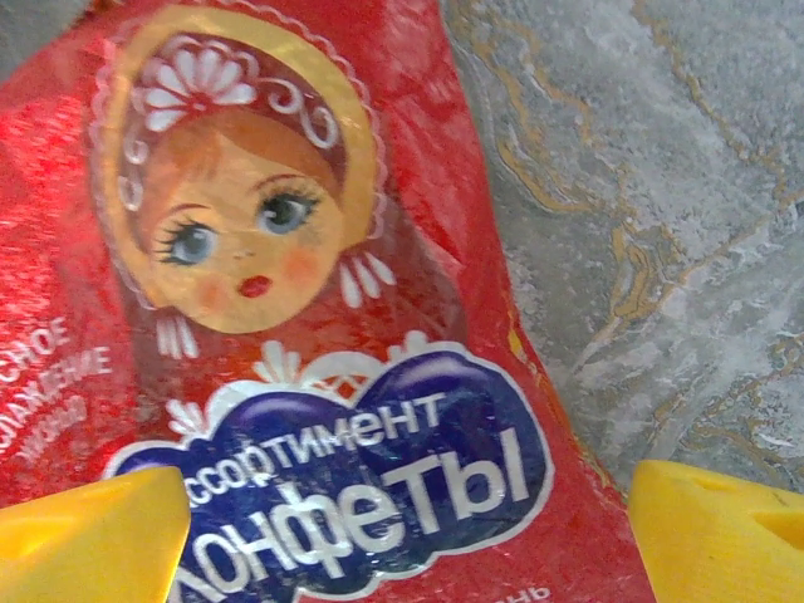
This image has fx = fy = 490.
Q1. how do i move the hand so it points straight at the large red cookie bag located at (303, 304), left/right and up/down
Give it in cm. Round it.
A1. 2 centimeters to the left; 3 centimeters up

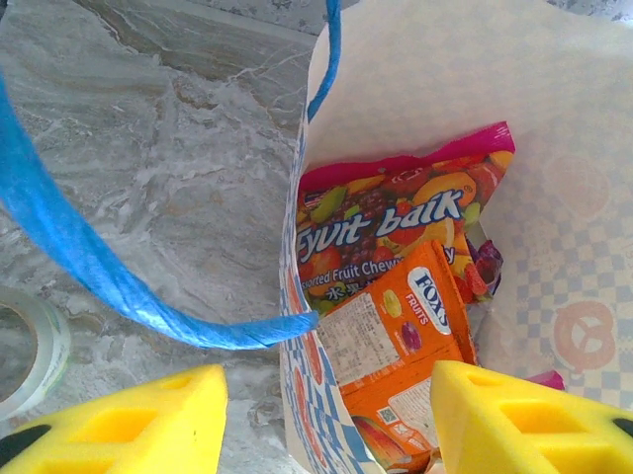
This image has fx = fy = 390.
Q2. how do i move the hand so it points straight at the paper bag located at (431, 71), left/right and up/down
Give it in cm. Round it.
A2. 7 centimeters to the right; 6 centimeters up

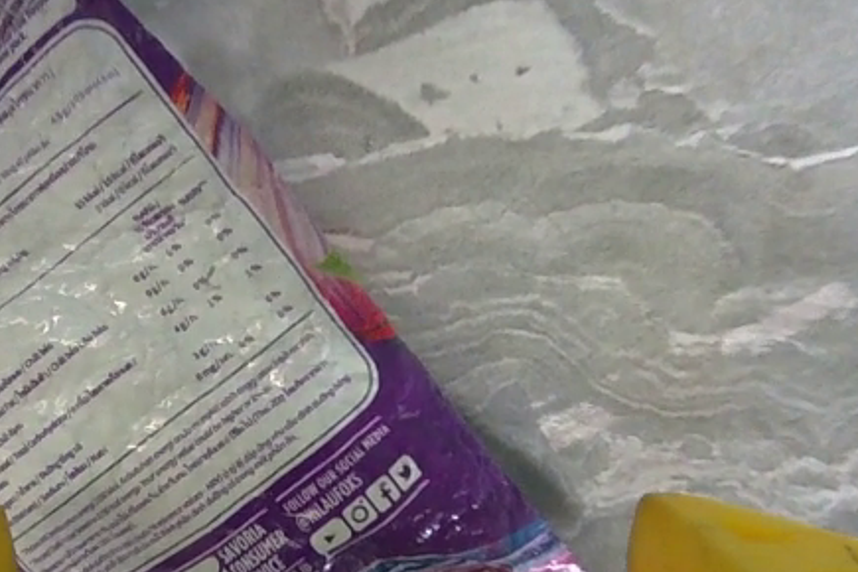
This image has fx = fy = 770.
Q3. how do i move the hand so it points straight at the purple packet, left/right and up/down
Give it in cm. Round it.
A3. 4 centimeters to the left; 2 centimeters up

